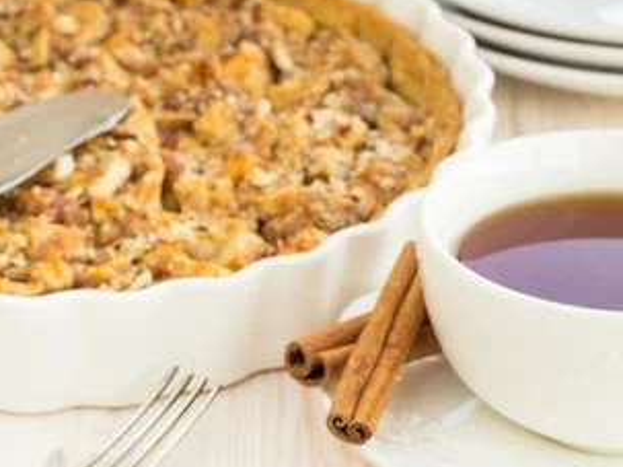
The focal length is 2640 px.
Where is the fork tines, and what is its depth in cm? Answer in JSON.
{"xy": [153, 430], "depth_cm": 67.9}
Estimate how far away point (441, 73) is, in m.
0.804
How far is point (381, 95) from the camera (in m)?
0.802
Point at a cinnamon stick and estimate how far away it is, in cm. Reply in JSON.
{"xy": [371, 342], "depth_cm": 67.1}
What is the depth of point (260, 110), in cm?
78.9
